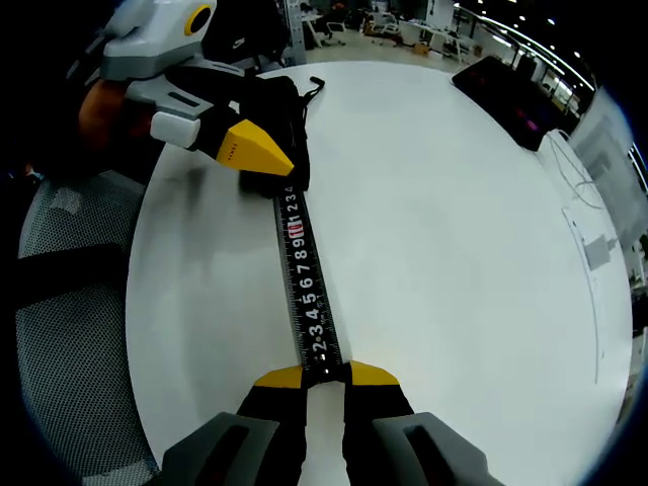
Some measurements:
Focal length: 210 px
Ignore everything else; how wide is the black tape measure? I need it in centimetres. That'd be about 2.2 cm.
